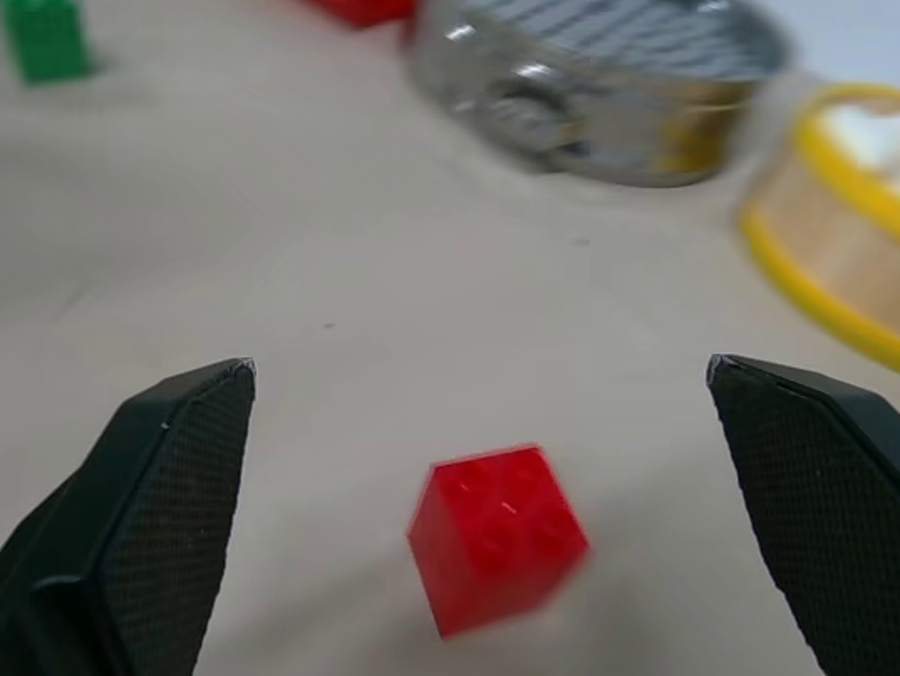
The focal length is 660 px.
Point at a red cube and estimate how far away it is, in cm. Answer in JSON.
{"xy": [495, 535], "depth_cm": 14.1}
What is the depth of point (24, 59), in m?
0.29
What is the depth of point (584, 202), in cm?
31.6
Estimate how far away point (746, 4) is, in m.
0.40
